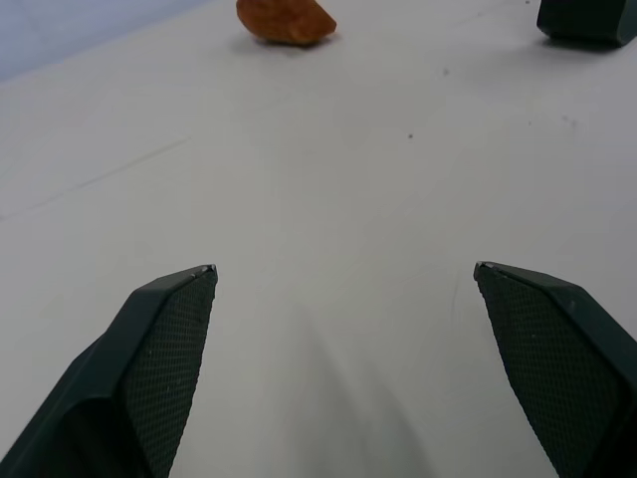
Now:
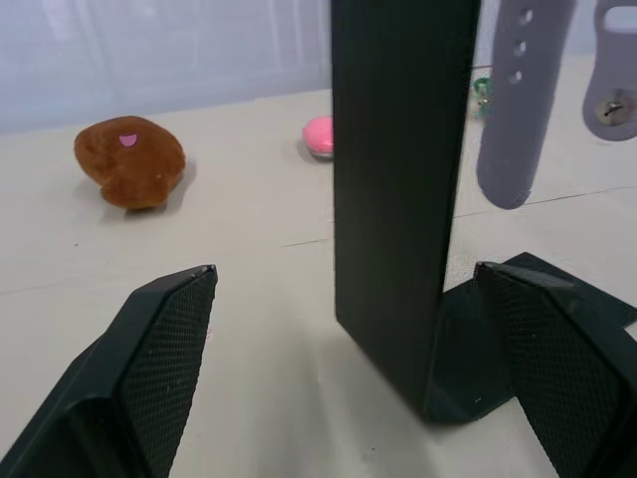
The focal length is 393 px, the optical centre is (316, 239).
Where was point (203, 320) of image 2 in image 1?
on the gripper
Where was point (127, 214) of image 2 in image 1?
[302, 50]
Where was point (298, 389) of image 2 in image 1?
[539, 66]
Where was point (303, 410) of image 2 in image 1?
[551, 70]
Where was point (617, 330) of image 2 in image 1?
on the gripper
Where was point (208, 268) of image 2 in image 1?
on the gripper
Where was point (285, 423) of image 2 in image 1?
[546, 77]
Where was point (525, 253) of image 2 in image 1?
out of view
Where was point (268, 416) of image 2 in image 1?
[534, 78]
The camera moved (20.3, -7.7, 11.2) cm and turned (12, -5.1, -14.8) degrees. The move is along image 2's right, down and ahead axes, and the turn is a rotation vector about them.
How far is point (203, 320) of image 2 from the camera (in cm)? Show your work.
In image 1: it moves with the camera, so can't triangulate
Depth: about 9.1 cm
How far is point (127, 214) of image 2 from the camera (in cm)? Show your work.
In image 1: (302, 50)
Lens distortion: small
Without the rotation = (302, 50) rotated by (-12, 5.1, 14.8) degrees = (372, 149)
Disparity in x = 372 - 127 = 245 px
Pixels from centre = 372 - 316 = 56 px
Depth = (focal length * move right - pixels from centre * move ahead) / disparity = (393 * 20.3 - 56 * 11.2) / 245 = (7977.9 - 627.2) / 245 = 7350.7 / 245 = 30.0 cm
